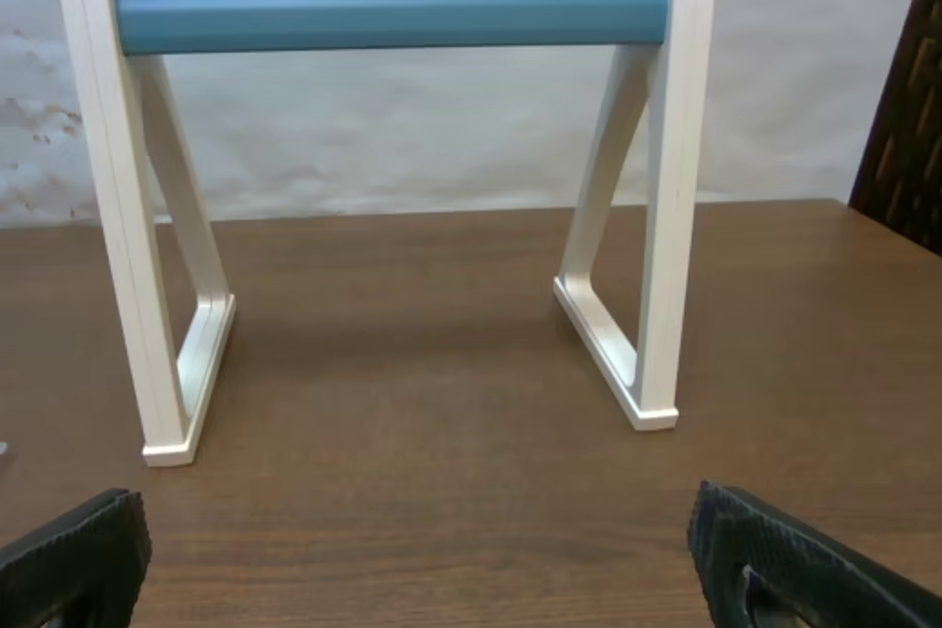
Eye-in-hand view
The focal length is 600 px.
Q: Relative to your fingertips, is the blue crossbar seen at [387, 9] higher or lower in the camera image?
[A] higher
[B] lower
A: A
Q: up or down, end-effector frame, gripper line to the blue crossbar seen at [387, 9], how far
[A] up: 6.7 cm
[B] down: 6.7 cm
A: A
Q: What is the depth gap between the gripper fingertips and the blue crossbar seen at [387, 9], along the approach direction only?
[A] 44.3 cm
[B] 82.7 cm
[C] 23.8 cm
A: C
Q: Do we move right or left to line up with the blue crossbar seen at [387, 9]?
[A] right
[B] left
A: B
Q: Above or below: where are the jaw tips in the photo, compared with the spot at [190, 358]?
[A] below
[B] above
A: A
